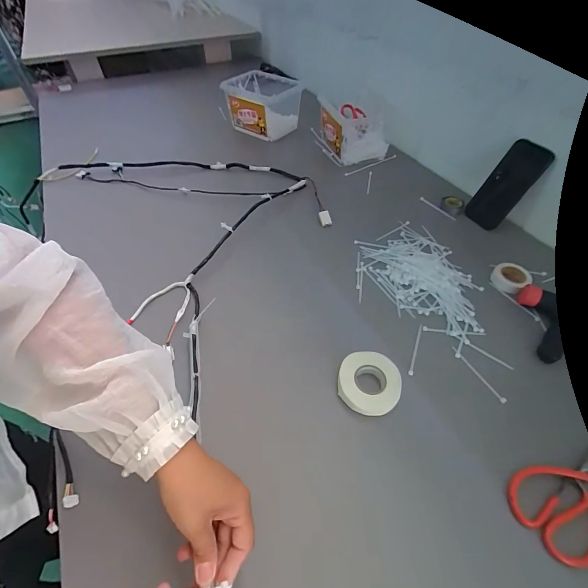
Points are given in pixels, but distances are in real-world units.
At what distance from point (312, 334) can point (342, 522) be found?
0.953ft

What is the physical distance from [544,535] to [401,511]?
0.195 m

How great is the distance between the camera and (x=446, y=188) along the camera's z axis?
70.1cm

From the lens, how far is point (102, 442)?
0.298 metres

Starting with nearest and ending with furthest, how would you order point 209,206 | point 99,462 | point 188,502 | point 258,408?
point 188,502 → point 99,462 → point 258,408 → point 209,206

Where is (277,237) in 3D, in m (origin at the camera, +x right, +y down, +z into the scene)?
(-0.035, -0.116, 0.653)

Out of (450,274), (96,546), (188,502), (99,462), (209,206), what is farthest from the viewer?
(209,206)

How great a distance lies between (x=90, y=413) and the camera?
26.8 centimetres

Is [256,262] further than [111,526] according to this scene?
Yes

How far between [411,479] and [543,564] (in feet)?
0.611

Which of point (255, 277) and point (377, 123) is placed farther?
point (377, 123)

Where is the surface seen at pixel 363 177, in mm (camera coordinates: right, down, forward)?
(171, -285, 784)

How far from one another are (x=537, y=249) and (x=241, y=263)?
1.813 ft

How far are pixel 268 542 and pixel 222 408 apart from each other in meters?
0.206

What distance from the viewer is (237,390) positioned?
0.507 metres

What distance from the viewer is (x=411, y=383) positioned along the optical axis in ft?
1.516

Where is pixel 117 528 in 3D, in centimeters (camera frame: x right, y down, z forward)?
(-19.5, 25.9, 35.3)

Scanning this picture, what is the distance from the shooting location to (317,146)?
0.875 metres

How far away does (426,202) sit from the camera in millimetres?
714

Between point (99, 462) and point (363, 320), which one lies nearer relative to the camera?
point (99, 462)

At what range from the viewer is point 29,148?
112.5 cm

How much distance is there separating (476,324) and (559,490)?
0.228 metres

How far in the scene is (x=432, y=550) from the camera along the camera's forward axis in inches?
18.22
